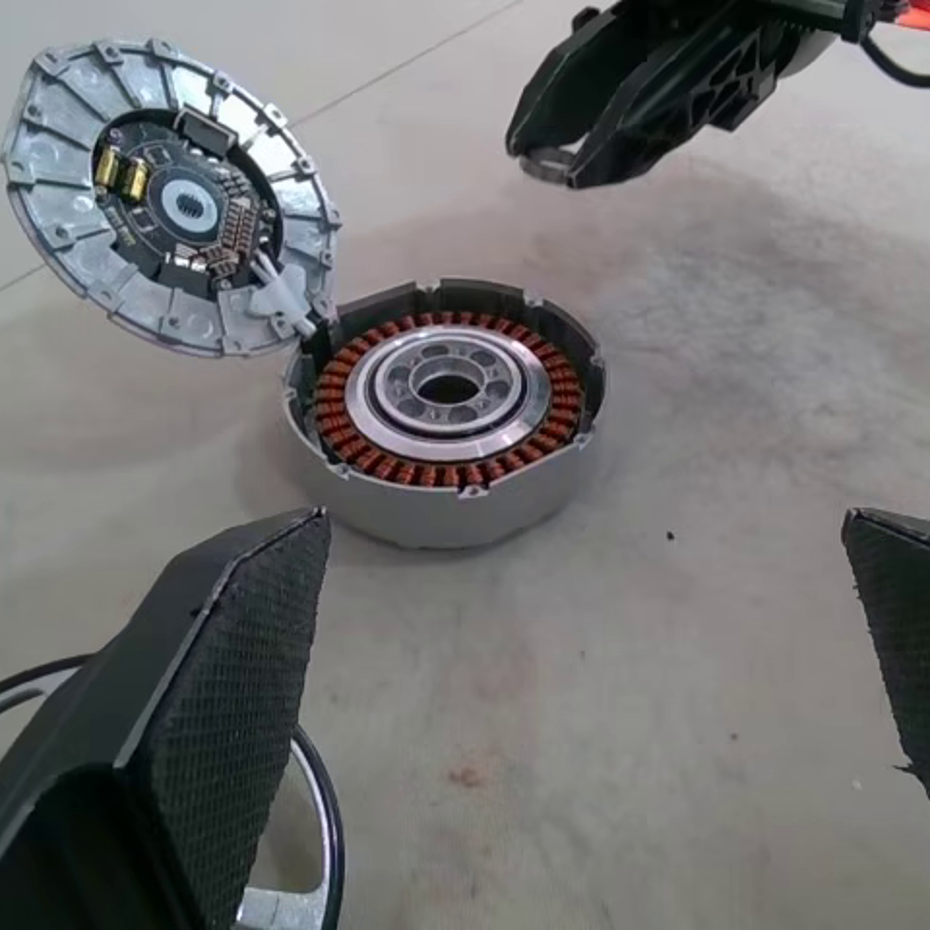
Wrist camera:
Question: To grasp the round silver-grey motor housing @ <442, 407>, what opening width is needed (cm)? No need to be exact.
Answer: Roughly 9 centimeters.

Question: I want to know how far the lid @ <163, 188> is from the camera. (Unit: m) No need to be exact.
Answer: Roughly 0.21 meters.

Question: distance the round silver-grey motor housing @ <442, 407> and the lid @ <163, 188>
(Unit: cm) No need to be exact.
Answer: Roughly 10 centimeters.

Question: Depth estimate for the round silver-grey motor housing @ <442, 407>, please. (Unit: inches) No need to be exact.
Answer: Roughly 8 inches.

